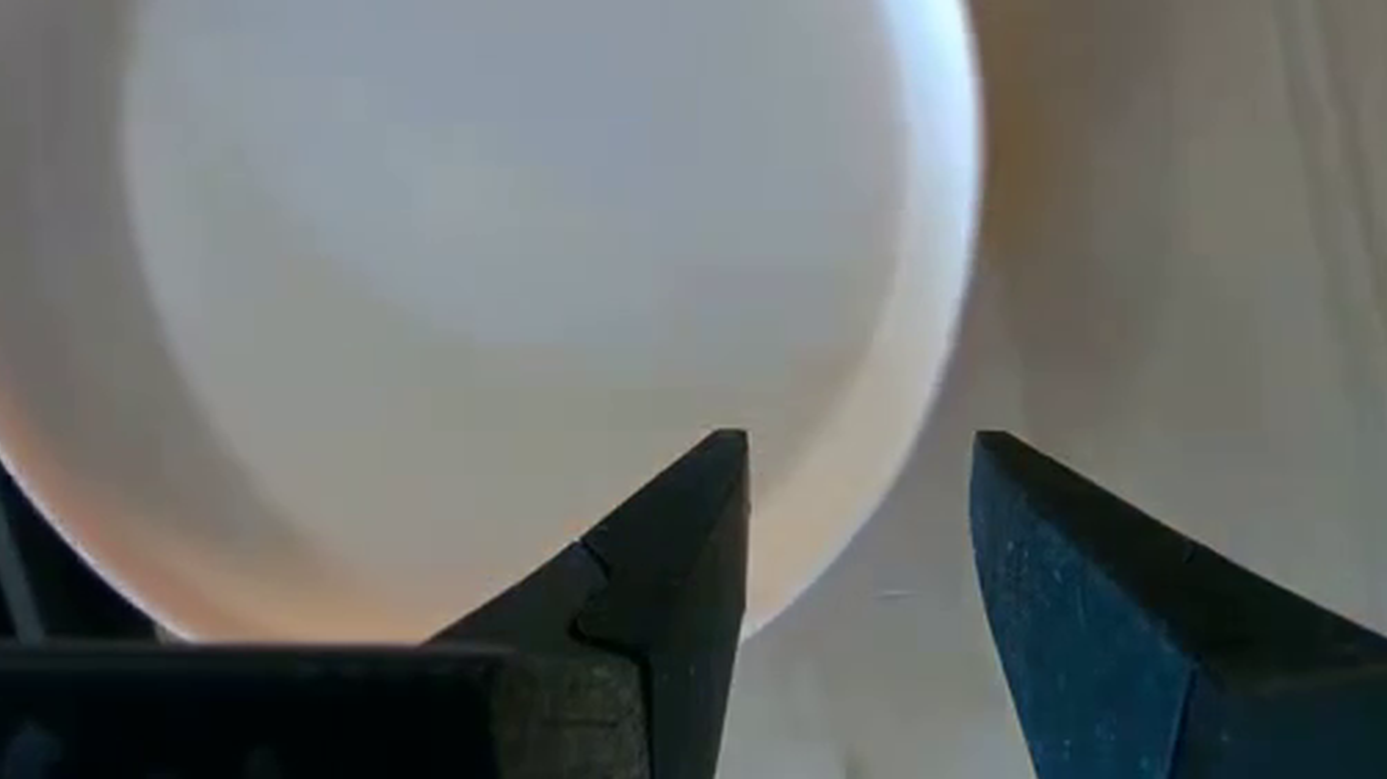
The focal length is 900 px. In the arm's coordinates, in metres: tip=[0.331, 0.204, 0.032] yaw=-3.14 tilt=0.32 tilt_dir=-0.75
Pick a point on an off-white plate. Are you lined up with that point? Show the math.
Off-white plate: pixel (443, 156)
Going straight down, the gripper lands at: (902, 415)
Offset right in the picture ≈ -0.083 m
Offset up in the picture ≈ 0.041 m
Picture right, in the arm's axes = (cos(yaw), sin(yaw)) = (cos(-3.14), sin(-3.14)) = (-1.000, -0.002)
Picture up, in the arm's axes = (-sin(yaw), cos(yaw)) = (0.002, -1.000)
Move = offset right * picture right + offset up * picture up = -0.083 * (-1.000, -0.002) + 0.041 * (0.002, -1.000) = (0.083, -0.041) m
New position = tip + move = (0.331, 0.204) + (0.083, -0.041) = (0.414, 0.163) m
Length of the move = sqrt(0.083^2 + (-0.041)^2) = 0.093 m
Lined up (within 0.02 m)? 0.093 >= 0.02, so no
